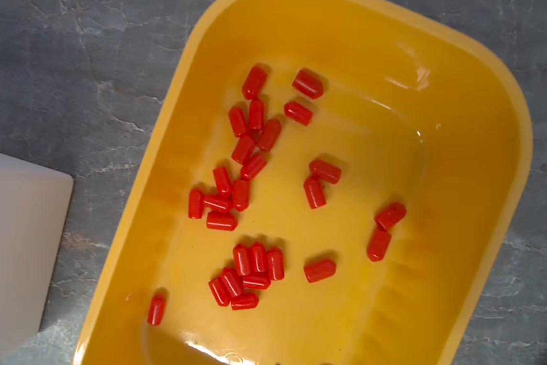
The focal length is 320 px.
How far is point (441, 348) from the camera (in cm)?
15.4
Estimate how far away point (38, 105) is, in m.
0.222
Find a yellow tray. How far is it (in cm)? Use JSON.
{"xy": [490, 79], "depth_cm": 14.8}
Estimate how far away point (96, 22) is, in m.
0.218
